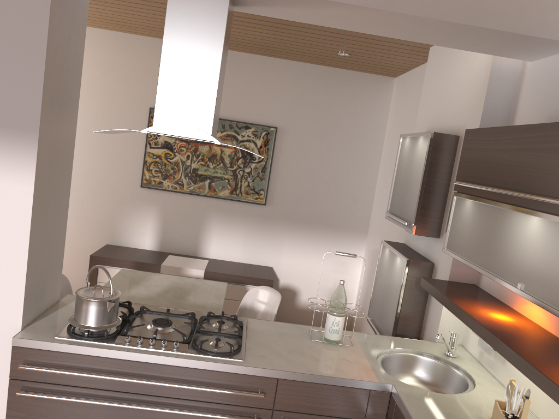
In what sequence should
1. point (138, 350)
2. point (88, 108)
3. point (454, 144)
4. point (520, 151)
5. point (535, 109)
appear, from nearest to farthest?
point (520, 151)
point (138, 350)
point (535, 109)
point (454, 144)
point (88, 108)

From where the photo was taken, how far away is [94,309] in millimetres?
2047

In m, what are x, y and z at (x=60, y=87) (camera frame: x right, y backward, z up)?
(-0.94, -2.08, 0.53)

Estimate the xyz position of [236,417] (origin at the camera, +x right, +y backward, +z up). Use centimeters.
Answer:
(-18, -203, -87)

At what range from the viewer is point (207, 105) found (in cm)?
203

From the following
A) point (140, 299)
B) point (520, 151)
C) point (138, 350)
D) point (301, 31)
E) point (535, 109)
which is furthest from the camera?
point (301, 31)

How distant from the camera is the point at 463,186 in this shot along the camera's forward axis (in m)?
2.23

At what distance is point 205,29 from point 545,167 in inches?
54.6

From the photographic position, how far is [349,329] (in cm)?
520

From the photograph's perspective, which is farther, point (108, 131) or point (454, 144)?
point (454, 144)

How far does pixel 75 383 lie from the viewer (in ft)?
6.57

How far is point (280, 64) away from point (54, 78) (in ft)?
10.1

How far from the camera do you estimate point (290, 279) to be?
16.7 feet

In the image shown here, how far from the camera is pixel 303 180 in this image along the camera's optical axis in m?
4.97

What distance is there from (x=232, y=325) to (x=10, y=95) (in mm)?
1428

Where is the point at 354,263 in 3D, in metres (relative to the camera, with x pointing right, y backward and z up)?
(0.79, -5.11, -0.57)

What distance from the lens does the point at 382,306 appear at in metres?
3.19

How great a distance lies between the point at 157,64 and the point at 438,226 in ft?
10.7

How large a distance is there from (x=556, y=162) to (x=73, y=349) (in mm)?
1931

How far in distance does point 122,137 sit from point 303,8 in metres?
3.21

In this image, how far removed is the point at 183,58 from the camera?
2001mm

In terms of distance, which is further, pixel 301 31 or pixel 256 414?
pixel 301 31

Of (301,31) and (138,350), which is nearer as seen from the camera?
(138,350)
